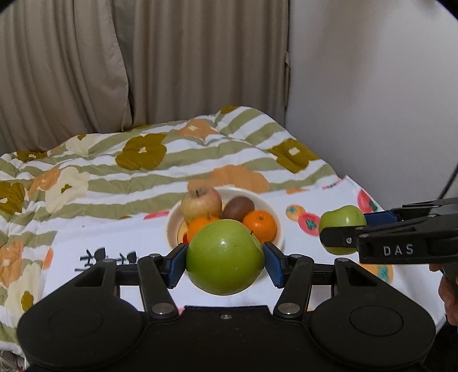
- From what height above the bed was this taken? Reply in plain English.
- The camera is at 29.2 centimetres.
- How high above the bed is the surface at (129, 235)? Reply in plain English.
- It's 0.0 centimetres up.
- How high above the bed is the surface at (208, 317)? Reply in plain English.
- Its height is 22.6 centimetres.
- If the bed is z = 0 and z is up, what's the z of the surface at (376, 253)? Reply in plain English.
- It's 19.8 centimetres up.
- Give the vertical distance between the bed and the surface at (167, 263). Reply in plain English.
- Its height is 19.7 centimetres.
